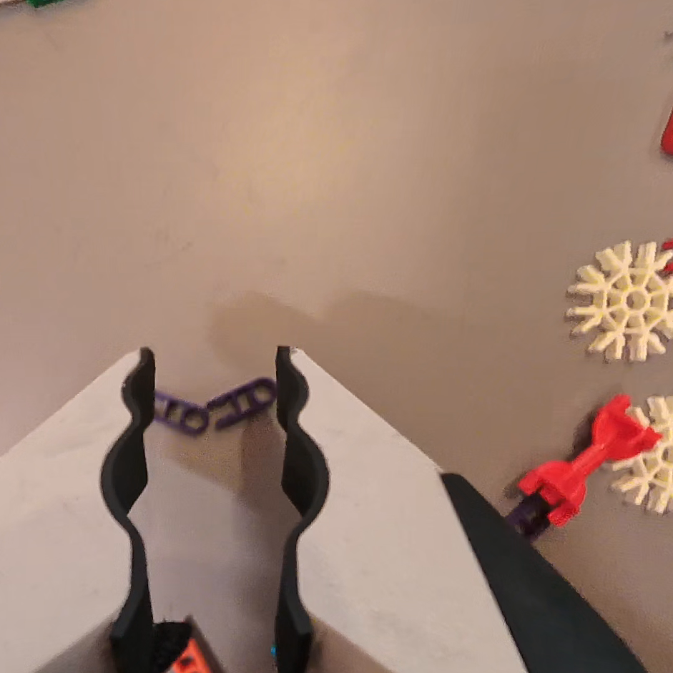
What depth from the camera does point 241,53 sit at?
0.202 m

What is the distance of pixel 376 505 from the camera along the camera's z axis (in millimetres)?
87

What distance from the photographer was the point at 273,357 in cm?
19.6

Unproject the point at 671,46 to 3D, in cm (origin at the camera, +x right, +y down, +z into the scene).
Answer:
(10.3, -9.0, 22.7)

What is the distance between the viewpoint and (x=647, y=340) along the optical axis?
0.698ft

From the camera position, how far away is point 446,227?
21.0 centimetres

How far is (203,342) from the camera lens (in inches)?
7.56

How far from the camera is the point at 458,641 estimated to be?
0.067 meters

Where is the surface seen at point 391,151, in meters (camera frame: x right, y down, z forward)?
(0.015, -0.059, 0.208)

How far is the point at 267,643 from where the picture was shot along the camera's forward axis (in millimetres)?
187

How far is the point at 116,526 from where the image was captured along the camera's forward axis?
75 millimetres

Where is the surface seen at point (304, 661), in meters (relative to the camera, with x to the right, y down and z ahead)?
(-0.004, 0.041, 0.067)
